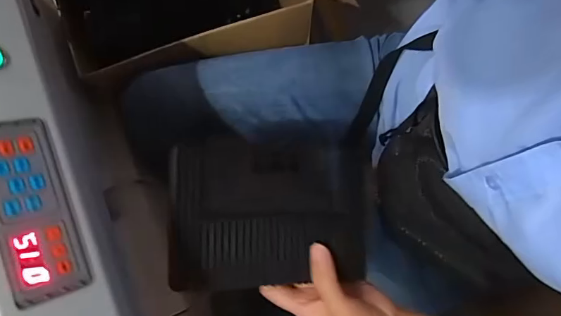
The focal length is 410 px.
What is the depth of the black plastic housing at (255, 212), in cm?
39.0
